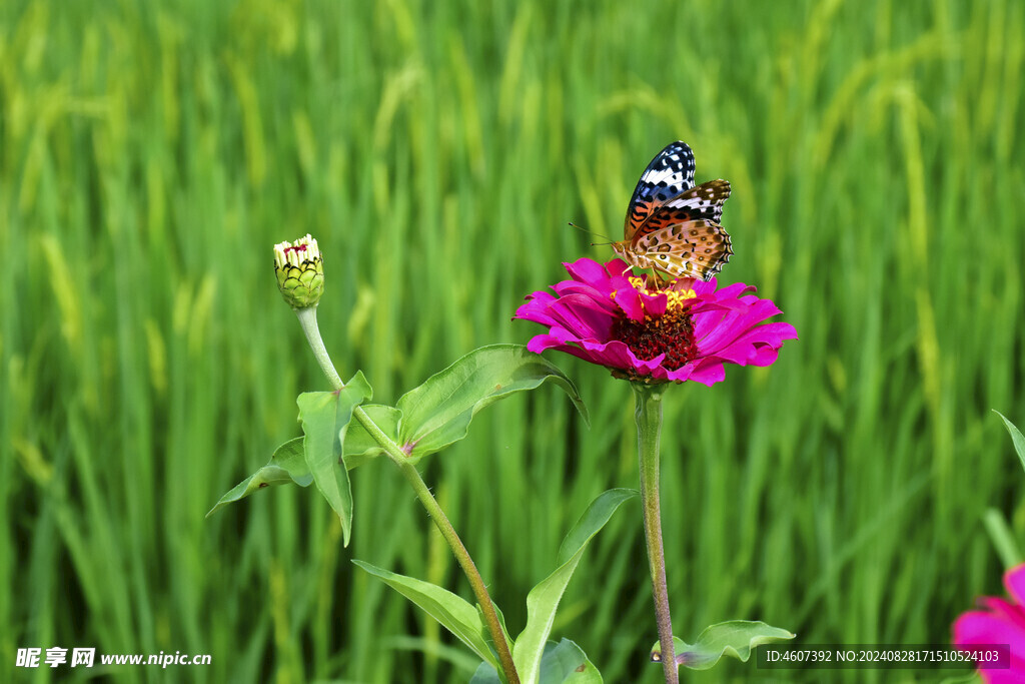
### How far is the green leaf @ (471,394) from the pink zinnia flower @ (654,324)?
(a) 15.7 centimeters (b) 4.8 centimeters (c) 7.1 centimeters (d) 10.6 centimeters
b

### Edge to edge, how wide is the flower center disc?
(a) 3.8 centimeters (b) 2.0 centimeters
b

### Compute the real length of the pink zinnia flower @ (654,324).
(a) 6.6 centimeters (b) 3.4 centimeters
a

